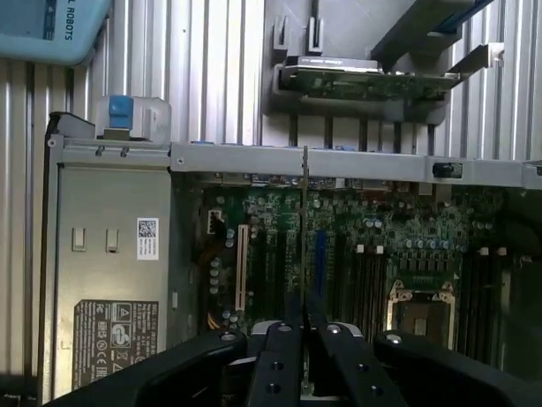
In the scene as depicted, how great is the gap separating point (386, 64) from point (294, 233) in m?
0.211

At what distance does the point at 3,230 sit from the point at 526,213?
542 millimetres

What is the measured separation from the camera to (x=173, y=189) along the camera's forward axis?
0.220m

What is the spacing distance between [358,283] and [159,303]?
9.01 inches

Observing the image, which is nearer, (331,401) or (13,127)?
(331,401)

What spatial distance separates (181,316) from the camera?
0.865 feet

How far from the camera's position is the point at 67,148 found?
20.4cm

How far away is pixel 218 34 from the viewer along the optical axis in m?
0.378

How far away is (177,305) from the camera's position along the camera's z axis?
25.1 cm

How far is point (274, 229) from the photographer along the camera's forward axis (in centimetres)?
36.6

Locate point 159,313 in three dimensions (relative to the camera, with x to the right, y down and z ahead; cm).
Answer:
(-6.9, 6.8, 21.3)

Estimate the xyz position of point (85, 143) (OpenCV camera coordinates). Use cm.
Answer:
(-11.1, -3.6, 20.6)

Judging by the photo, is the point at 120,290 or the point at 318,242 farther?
the point at 318,242

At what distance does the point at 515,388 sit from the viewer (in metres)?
0.076

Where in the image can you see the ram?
[305, 220]

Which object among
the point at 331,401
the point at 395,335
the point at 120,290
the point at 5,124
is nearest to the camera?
the point at 331,401

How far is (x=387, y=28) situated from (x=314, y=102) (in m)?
0.121

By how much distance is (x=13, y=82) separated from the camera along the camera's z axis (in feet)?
1.183
